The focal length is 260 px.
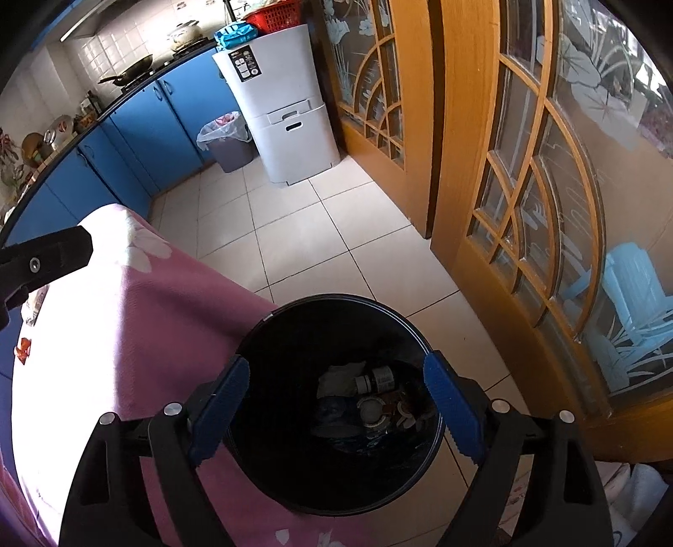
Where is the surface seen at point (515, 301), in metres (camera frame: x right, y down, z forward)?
(0.388, 0.036, 0.464)

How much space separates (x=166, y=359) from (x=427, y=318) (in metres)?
0.665

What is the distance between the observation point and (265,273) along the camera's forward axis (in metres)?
0.892

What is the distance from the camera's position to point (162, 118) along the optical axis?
3.339ft

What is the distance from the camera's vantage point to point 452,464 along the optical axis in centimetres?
48.6

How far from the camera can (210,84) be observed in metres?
1.002

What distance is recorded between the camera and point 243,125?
1.156 m

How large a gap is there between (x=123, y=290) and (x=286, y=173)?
106.5cm

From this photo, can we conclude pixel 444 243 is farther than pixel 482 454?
Yes

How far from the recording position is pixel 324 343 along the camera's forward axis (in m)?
0.356

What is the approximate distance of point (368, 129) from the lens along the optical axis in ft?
2.656

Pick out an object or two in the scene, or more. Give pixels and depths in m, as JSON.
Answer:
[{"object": "black bin", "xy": [336, 404], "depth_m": 0.360}]

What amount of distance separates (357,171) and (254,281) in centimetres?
65.9

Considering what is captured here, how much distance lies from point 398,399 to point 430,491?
0.361 metres

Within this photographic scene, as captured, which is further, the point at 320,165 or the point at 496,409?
the point at 320,165

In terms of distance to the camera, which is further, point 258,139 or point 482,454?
point 258,139

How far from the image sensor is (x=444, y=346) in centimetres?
64.9

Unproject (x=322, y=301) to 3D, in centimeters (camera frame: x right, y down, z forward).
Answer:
(-1.4, 1.7, 26.0)
